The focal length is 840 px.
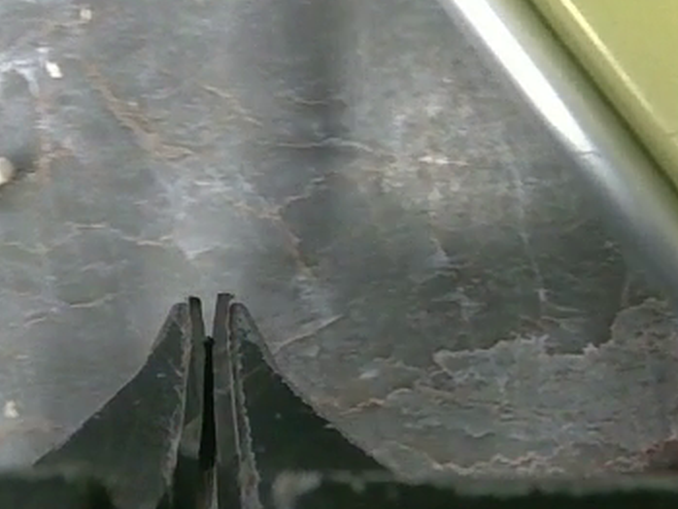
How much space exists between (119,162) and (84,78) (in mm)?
20

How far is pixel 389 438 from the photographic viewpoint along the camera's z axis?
167mm

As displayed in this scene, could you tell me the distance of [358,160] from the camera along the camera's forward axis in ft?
0.517

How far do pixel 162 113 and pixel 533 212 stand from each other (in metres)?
0.078

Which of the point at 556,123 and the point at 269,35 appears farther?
the point at 269,35

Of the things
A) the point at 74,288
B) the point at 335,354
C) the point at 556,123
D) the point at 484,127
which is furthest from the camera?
the point at 74,288

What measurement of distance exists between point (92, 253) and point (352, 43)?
3.11 inches

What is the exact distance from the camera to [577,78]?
0.071 metres

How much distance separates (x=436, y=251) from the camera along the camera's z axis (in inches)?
6.10

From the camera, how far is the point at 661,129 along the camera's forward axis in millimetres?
66

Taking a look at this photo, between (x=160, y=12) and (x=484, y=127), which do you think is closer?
(x=484, y=127)

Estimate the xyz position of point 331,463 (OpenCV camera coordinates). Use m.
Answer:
(-0.001, 0.019, 0.078)

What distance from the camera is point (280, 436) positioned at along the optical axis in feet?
0.283

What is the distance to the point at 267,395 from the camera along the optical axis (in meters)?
0.099

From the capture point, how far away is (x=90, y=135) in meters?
0.182

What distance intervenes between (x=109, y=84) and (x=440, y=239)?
79 mm

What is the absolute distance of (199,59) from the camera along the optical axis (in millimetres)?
167

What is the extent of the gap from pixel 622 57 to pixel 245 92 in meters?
0.107

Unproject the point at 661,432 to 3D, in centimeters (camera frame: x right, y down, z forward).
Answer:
(5.2, 2.9, 14.6)

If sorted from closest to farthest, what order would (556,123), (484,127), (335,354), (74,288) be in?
(556,123) < (484,127) < (335,354) < (74,288)

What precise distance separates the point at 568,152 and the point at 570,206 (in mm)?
71

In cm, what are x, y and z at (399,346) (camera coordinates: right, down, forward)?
(1.1, 1.7, 16.2)
